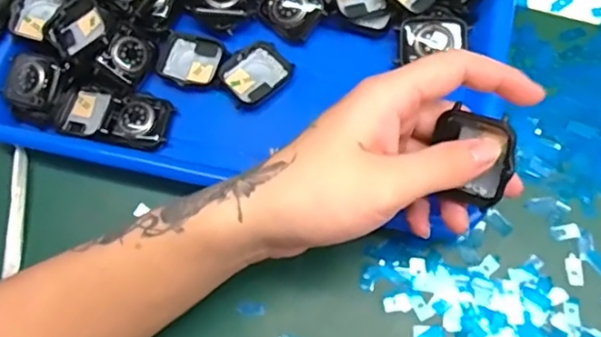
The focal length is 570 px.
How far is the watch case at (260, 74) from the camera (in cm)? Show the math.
Edge pixels: (231, 96), (277, 50)
Real span ~ 4.3 cm
Span in pixels = sqrt((277 - 231)**2 + (96 - 50)**2) = 65 px
Distance from the camera = focal length * real span / span in pixels = 570 * 4.3 / 65 = 37.7 cm
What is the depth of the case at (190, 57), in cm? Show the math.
Edge pixels: (157, 60), (222, 60)
Real span ~ 4.6 cm
Span in pixels = 222 - 157 = 65 px
Distance from the camera = focal length * real span / span in pixels = 570 * 4.6 / 65 = 40.3 cm
